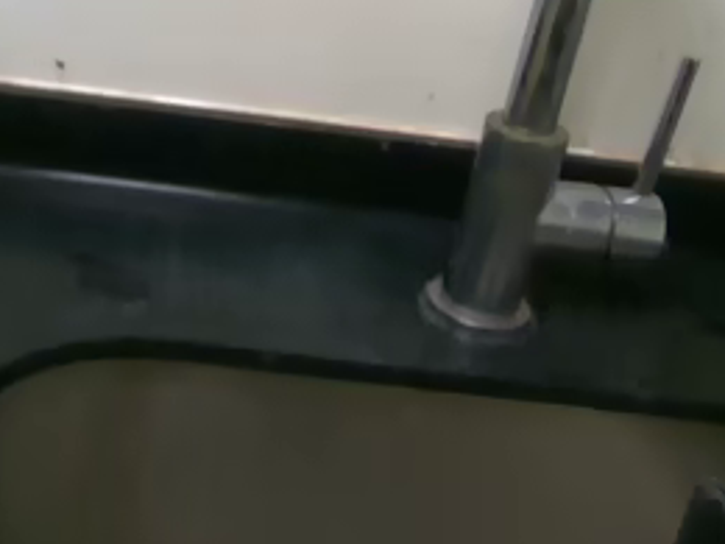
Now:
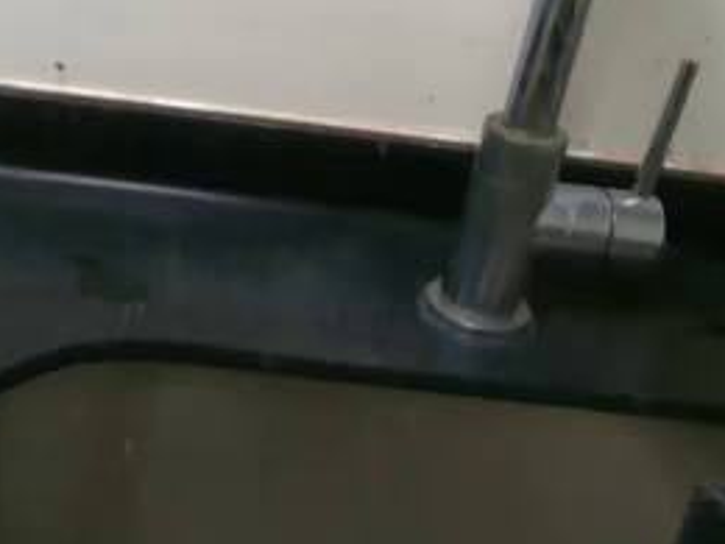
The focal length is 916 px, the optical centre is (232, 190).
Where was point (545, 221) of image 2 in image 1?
[545, 219]
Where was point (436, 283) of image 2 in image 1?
[436, 281]
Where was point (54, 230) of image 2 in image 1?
[53, 228]
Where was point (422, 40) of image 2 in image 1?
[422, 38]
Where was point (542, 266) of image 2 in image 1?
[542, 264]
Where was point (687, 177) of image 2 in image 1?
[687, 175]
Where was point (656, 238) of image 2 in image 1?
[657, 236]
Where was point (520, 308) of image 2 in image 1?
[520, 306]
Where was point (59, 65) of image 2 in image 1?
[60, 63]
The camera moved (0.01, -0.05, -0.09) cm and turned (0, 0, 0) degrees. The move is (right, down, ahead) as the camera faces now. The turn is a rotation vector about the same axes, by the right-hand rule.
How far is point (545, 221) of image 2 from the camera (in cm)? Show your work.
Match in image 1: (545, 219)
Lens distortion: small
Without the rotation = (545, 219) rotated by (0, 0, 0) degrees = (545, 219)
Disparity in y = 219 − 221 = -2 px, too small to triangulate
Depth ≈ 40.6 cm
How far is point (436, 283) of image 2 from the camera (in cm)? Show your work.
Match in image 1: (436, 281)
Lens distortion: small
Without the rotation = (436, 281) rotated by (0, 0, 0) degrees = (436, 281)
Disparity in y = 281 − 283 = -2 px, too small to triangulate
Depth ≈ 45.1 cm
